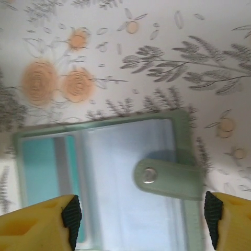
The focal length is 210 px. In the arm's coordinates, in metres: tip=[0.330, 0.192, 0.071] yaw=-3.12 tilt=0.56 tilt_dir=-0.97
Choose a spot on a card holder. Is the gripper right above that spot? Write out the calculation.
Card holder: at (123, 157)
Where the gripper would land: (167, 175)
Offset right in the image ≈ -0.035 m
Offset up in the image ≈ 0.013 m
Image right, in the arm's axes = (cos(yaw), sin(yaw)) = (cos(-3.12), sin(-3.12)) = (-1.000, -0.022)
Image up, in the arm's axes = (-sin(yaw), cos(yaw)) = (0.022, -1.000)
Move = offset right × image right + offset up × image up = -0.035 × (-1.000, -0.022) + 0.013 × (0.022, -1.000) = (0.035, -0.012) m
Goal = tip + move = (0.330, 0.192) + (0.035, -0.012) = (0.365, 0.180) m
Length of the move = √(0.035² + (-0.012)²) = 0.037 m
Lined up (within 0.02 m)? 0.037 ≥ 0.02, so no
